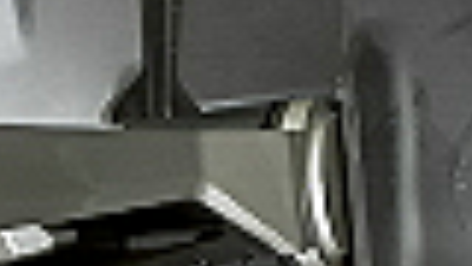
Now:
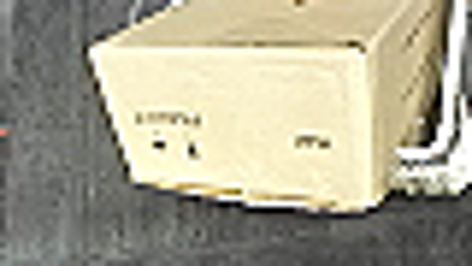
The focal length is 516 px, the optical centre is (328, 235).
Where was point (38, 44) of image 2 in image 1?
out of view
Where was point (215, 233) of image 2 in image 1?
out of view
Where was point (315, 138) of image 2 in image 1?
out of view
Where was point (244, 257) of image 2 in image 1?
out of view
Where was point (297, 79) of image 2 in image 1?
out of view
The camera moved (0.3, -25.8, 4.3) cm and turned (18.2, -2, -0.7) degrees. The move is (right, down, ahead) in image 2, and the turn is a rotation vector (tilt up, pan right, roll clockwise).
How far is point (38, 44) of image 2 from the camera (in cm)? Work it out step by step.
Same point in image 1: out of view, so can't triangulate
Estimated depth: about 96.4 cm
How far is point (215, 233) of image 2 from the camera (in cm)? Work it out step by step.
Same point in image 1: out of view, so can't triangulate
Estimated depth: about 78.7 cm
